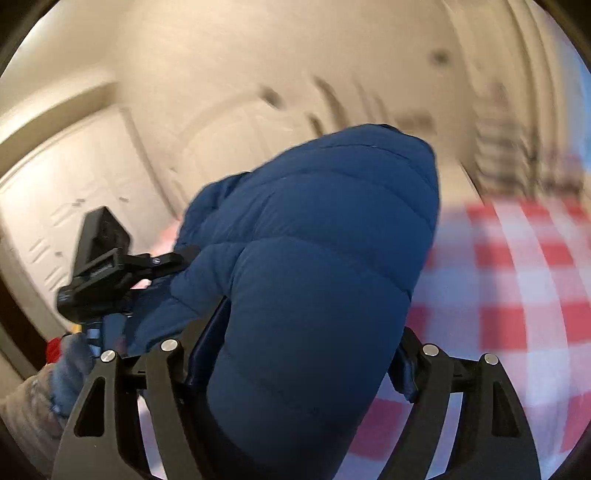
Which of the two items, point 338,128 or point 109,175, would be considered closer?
point 338,128

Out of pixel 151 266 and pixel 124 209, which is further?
pixel 124 209

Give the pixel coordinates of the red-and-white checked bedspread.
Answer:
[516, 288]

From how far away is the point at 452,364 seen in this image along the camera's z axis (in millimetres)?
58

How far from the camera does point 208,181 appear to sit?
1605 mm

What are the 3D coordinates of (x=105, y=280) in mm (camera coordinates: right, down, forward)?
(-161, 31, 139)

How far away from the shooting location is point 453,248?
263 millimetres

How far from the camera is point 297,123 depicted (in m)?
1.04

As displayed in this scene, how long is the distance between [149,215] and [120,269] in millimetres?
2338

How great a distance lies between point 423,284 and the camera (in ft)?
0.79

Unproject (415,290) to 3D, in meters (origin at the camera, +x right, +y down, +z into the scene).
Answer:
(0.140, 0.055, 0.241)

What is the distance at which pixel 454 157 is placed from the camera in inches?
32.19

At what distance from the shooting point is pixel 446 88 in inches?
25.55

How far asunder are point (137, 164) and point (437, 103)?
252.1 cm

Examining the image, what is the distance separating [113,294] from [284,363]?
190mm

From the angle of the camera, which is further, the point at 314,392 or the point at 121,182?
the point at 121,182

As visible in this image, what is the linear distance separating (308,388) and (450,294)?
22.5cm

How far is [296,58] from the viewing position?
33.26 inches
